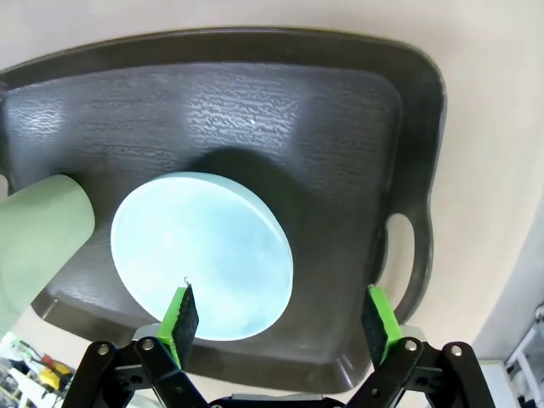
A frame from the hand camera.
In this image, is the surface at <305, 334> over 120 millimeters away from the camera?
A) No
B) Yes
B)
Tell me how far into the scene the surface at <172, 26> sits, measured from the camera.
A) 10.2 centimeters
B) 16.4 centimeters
B)
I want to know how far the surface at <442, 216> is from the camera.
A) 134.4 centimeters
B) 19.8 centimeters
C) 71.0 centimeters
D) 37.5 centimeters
B)
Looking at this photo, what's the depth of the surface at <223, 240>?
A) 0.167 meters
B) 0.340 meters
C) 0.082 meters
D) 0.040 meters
A)
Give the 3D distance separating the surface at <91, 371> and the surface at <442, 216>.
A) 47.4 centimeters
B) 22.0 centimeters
B)
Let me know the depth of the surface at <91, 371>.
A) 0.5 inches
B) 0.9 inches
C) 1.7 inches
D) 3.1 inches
D)
